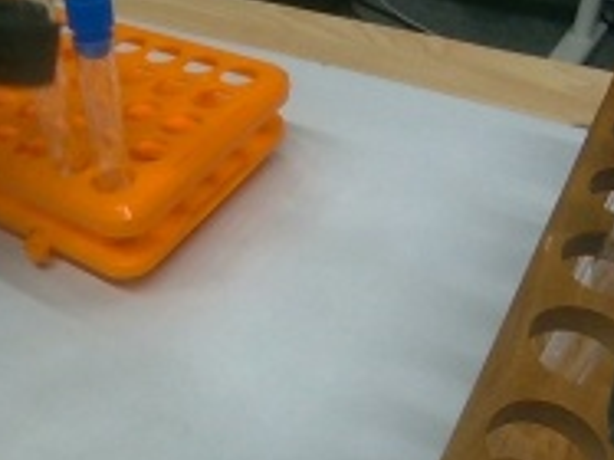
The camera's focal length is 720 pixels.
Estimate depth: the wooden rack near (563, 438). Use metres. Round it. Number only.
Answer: 0.16
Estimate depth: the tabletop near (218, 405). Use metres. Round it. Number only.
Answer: 0.25
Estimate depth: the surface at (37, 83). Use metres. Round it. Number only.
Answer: 0.24
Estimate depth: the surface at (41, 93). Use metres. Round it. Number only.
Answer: 0.26
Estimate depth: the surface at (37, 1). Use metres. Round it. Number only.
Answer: 0.23
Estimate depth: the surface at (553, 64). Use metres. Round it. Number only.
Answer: 0.47
